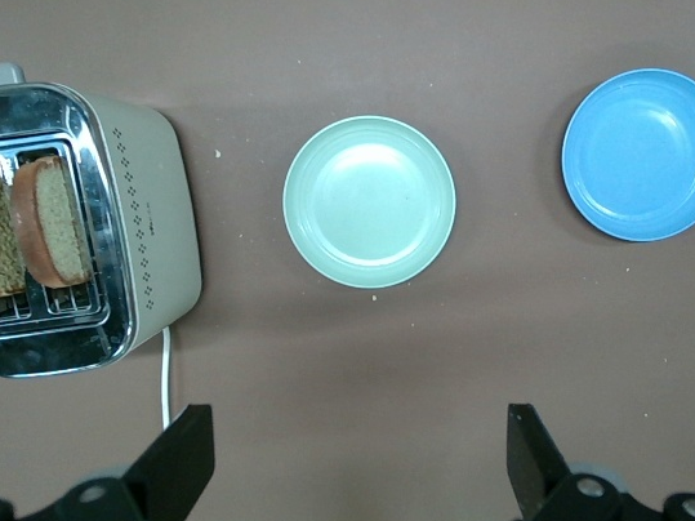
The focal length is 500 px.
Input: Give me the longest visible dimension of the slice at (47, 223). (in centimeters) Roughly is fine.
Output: 10 cm
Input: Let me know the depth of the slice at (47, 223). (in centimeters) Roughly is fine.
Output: 38 cm
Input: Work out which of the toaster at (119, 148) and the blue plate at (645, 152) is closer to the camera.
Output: the toaster
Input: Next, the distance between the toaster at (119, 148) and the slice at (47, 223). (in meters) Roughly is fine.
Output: 0.09 m
